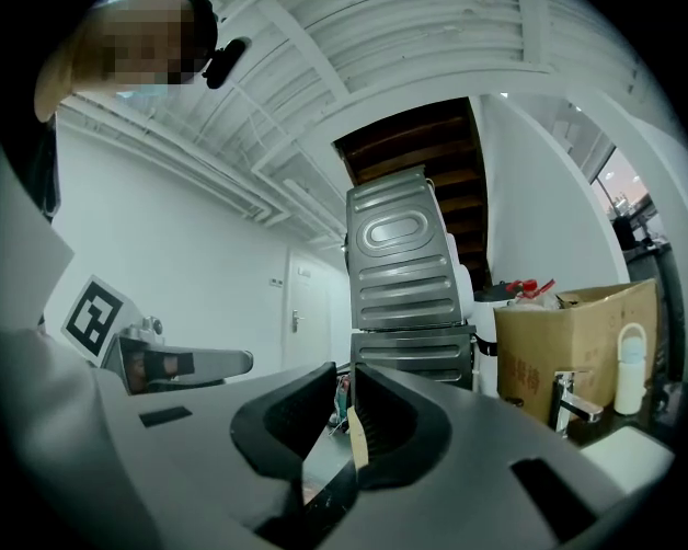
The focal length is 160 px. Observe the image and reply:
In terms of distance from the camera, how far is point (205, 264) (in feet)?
4.489

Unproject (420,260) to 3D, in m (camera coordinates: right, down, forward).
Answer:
(0.323, -0.064, 0.662)

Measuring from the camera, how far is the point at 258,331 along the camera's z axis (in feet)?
5.753

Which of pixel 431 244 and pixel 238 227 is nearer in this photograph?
pixel 431 244

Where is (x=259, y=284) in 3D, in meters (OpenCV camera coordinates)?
(-1.049, 0.112, 1.903)

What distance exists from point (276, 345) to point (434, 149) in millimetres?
2771

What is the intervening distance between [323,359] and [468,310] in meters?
2.613

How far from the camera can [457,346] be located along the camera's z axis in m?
0.508

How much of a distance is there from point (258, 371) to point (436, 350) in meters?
1.901

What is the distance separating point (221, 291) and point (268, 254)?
32.22 inches

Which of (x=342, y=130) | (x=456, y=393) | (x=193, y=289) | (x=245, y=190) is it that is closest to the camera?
(x=456, y=393)

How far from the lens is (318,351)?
8.451ft

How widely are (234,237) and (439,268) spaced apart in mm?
2034

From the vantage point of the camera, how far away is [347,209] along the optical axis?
0.927 meters

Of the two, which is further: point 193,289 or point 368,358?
point 193,289

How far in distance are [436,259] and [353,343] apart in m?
0.516

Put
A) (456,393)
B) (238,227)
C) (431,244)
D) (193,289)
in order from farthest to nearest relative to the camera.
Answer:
(238,227)
(193,289)
(431,244)
(456,393)

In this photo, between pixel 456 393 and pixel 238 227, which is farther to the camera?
pixel 238 227

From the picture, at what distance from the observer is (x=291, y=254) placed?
2494 millimetres

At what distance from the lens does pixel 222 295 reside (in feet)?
4.858

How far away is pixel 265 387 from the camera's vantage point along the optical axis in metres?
0.062

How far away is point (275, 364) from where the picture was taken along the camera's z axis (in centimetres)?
183.3

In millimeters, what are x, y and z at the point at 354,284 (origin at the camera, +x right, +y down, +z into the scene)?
(50, 45, 790)
